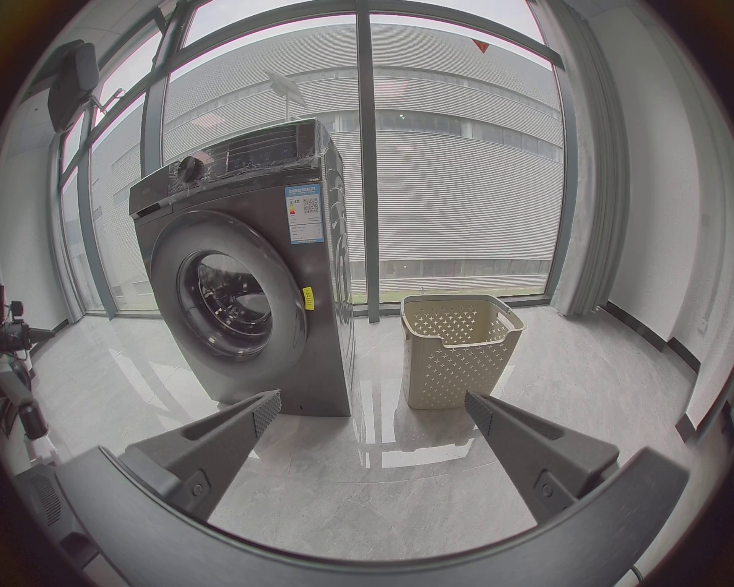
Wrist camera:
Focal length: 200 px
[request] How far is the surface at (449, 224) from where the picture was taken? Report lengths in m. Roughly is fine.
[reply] 1.06 metres
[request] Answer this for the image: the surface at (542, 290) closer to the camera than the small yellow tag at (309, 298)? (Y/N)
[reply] N
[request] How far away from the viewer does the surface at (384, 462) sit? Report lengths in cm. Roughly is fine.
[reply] 47 centimetres
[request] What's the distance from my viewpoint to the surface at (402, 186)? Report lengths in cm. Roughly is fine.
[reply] 96 centimetres
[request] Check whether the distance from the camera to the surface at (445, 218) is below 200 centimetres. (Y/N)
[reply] Y
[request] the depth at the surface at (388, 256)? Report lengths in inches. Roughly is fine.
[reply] 44 inches
